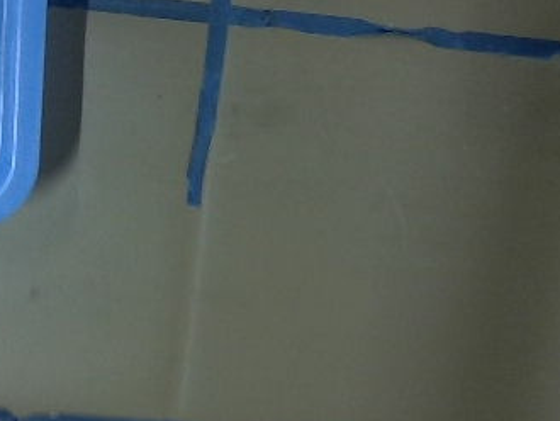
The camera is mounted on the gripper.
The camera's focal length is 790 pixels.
[request] Estimate depth: the blue tray at (24, 9). (Unit: m)
[reply] 0.353 meters
[request] Depth estimate for pixel (445, 308), please. (Unit: m)
[reply] 0.455 meters
[request] please estimate depth for pixel (36, 420)
(Unit: m)
[reply] 0.452 meters
[request] distance pixel (92, 238) and pixel (218, 185)
(Unit: m)
[reply] 0.074 meters
[request] Tell me the distance from the viewpoint to pixel (218, 185). (Unit: m)
[reply] 0.419 meters
